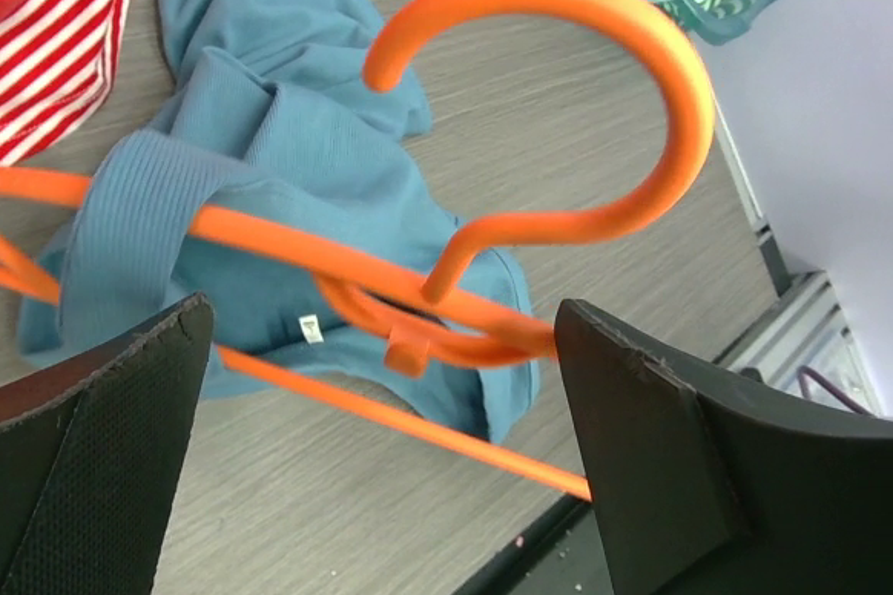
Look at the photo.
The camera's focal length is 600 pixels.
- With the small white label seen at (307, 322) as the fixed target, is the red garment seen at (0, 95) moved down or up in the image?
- Down
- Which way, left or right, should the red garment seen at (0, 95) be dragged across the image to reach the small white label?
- Right
